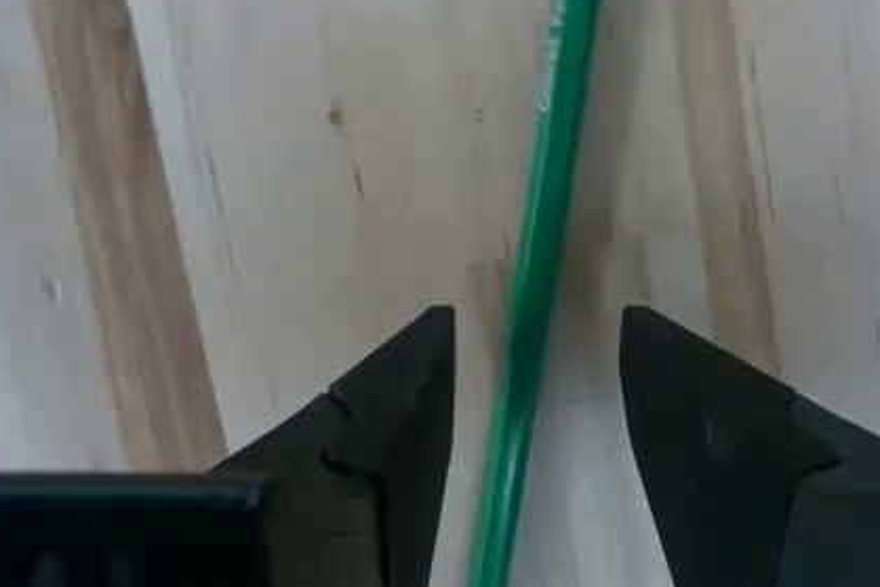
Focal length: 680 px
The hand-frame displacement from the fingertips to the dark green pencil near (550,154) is 0.0cm to the right, 2.7cm up and 1.3cm forward.
